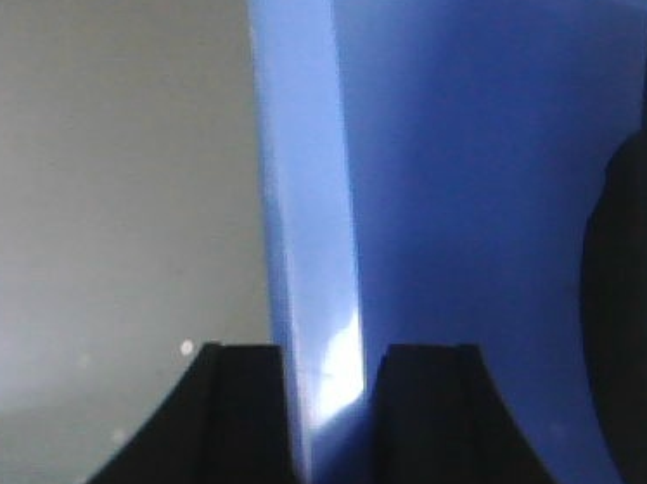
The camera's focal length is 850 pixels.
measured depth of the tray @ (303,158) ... 12.4 cm.
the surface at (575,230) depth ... 23.9 cm.
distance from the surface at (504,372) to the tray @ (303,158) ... 10.9 cm.
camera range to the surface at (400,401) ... 9.8 cm.
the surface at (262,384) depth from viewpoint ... 9.8 cm.
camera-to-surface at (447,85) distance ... 21.5 cm.
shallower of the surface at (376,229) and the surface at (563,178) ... The surface at (376,229).
